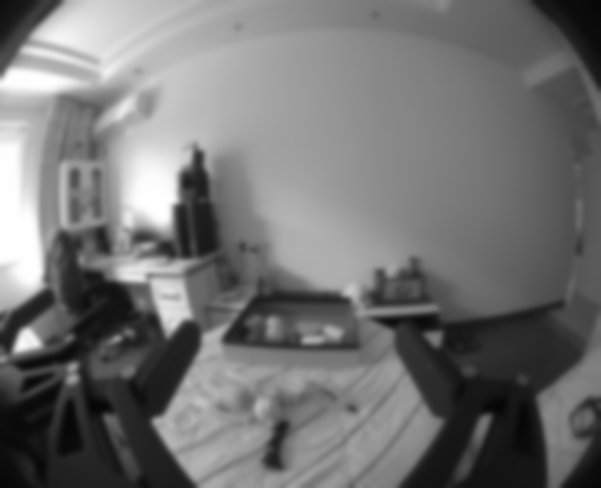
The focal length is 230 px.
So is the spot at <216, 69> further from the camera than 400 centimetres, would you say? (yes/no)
no
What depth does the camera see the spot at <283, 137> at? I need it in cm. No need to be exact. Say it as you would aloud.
one hundred forty-nine centimetres
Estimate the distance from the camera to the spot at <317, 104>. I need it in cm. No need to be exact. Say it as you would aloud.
one hundred forty-one centimetres
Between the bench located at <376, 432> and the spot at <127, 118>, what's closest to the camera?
the bench located at <376, 432>
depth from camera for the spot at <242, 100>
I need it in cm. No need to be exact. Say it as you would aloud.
one hundred forty-seven centimetres
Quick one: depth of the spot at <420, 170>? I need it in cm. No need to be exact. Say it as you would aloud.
one hundred forty centimetres
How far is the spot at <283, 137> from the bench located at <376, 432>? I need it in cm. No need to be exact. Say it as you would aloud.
one hundred sixty-eight centimetres
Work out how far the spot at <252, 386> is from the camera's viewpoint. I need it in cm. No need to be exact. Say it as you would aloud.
thirty-seven centimetres
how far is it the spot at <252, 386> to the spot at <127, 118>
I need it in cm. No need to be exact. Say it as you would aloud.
two hundred forty-seven centimetres
